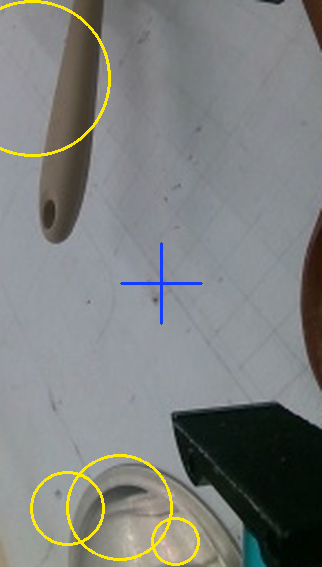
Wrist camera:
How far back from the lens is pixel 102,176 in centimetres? 28.6
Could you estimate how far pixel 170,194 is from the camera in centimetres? 24.5
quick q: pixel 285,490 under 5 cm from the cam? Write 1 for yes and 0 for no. 0
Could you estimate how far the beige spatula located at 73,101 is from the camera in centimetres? 20.6
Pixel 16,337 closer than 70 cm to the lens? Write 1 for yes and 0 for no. 1
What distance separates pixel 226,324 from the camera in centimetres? 22.0
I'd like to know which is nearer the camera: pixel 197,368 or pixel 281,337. pixel 281,337
